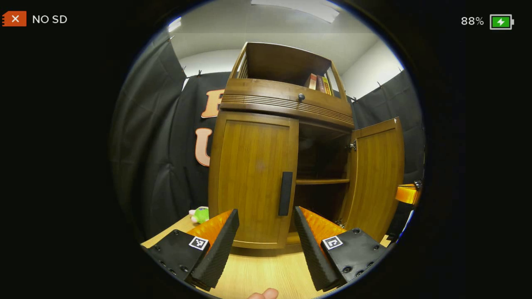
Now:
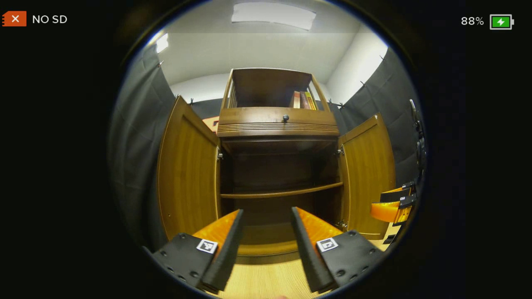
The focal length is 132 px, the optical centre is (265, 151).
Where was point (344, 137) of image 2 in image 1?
[359, 132]
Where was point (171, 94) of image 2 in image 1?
[179, 66]
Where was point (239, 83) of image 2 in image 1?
[252, 57]
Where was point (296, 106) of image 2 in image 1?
[311, 88]
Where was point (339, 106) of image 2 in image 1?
[352, 100]
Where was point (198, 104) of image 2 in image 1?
[206, 76]
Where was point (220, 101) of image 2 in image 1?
[229, 73]
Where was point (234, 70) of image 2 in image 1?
[248, 43]
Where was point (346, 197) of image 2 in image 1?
[349, 195]
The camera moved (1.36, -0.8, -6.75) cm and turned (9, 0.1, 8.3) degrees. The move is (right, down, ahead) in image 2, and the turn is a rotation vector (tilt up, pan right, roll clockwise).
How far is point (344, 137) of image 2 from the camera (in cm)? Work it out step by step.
Same point in image 1: (359, 132)
Lens distortion: too large to triangulate
Depth by eye ≈ 50.5 cm
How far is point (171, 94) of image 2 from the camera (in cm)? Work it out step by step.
Same point in image 1: (179, 66)
Lens distortion: too large to triangulate
Depth by eye ≈ 107.2 cm
